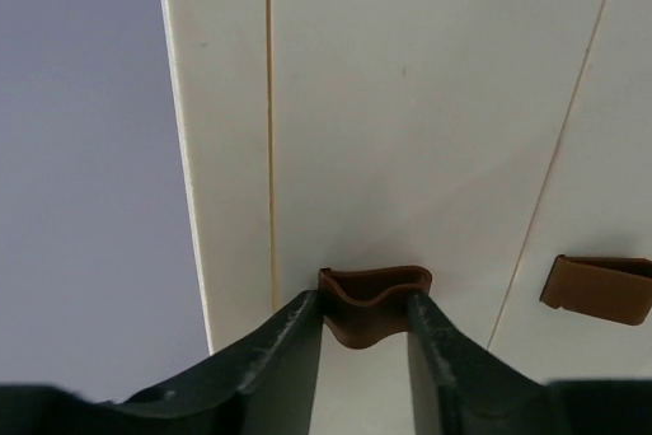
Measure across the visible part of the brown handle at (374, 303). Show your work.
True size ≈ 2.3 cm
Endpoints: (374, 269), (376, 342)
Size in the image = √((376 − 374)² + (342 − 269)²) = 73 px
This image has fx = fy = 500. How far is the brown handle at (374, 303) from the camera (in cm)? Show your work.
Distance from the camera = focal length × true size / size in the image = 500 × 2.3 / 73 = 15.8 cm
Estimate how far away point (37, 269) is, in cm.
46.2
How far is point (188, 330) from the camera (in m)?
0.491
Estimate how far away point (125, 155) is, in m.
0.484
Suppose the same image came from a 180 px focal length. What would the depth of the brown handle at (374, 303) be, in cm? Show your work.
Distance from the camera = focal length × true size / size in the image = 180 × 2.3 / 73 = 5.7 cm
